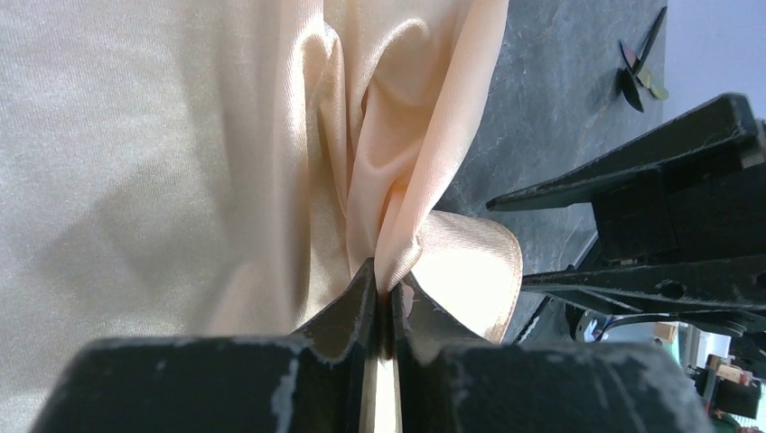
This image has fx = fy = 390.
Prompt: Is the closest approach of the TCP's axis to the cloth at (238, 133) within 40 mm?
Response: No

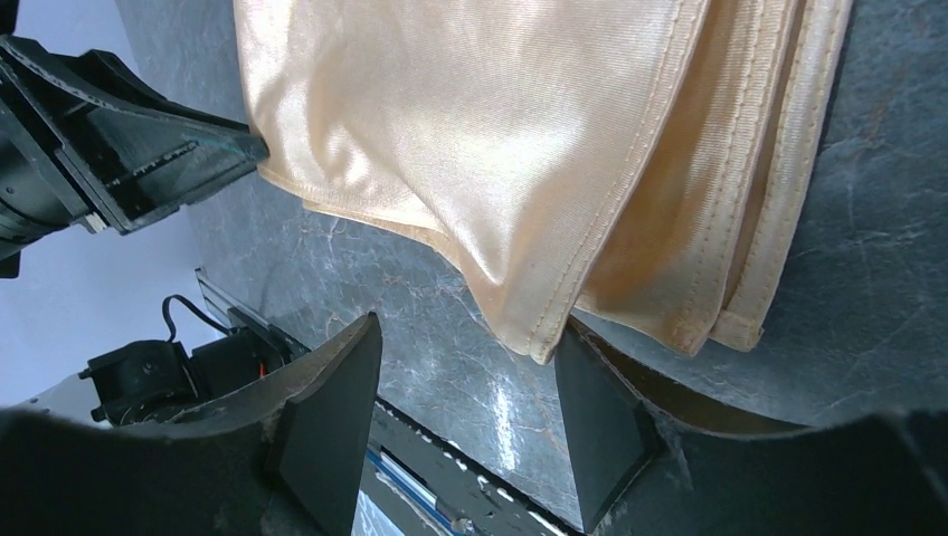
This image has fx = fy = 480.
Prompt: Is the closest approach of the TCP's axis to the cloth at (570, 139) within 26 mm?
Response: No

